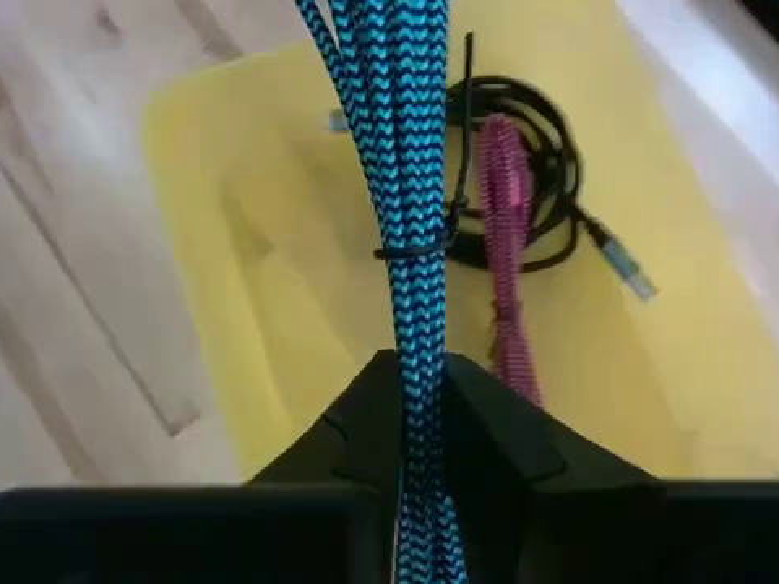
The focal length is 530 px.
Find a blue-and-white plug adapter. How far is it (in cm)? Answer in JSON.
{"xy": [617, 257], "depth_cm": 25.0}
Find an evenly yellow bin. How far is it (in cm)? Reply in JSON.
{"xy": [661, 372], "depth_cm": 24.4}
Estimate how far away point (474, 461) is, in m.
0.078
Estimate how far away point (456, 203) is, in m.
0.236
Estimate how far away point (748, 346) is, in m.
0.247
